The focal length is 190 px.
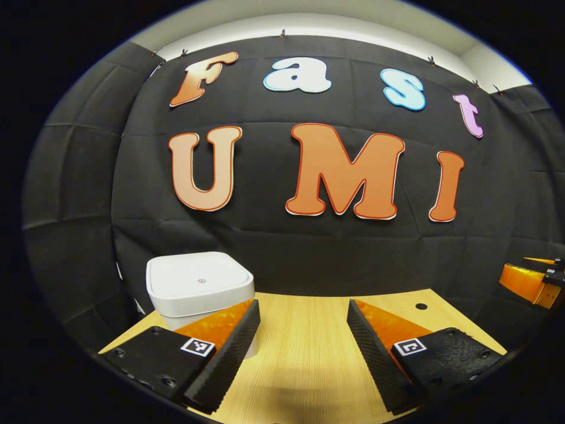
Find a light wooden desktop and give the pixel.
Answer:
(303,348)

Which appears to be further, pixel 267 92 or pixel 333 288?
pixel 333 288

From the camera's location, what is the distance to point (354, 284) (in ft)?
1.990

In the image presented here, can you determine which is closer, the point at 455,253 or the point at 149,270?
the point at 149,270

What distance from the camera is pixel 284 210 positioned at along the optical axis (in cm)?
57.0

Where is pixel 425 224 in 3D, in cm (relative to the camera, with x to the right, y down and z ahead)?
(49.5, 4.5, 51.9)

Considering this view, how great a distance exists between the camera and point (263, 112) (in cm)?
51.4

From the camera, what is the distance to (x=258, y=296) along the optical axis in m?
0.653

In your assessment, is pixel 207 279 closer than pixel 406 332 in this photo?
No

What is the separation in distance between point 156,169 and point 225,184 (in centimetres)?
33.8

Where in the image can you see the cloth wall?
[308,259]

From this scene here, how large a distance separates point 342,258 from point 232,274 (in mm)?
387

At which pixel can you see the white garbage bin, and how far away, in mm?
(199, 289), 271 mm

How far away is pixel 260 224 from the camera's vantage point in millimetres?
590

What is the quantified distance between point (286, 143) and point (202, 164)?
0.289m

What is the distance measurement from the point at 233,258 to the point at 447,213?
31.93 inches

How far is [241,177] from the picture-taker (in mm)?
564

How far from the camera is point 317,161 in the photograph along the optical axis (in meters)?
0.517

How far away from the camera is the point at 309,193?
542mm

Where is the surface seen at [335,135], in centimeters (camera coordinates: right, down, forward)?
(15.1, -25.6, 49.5)
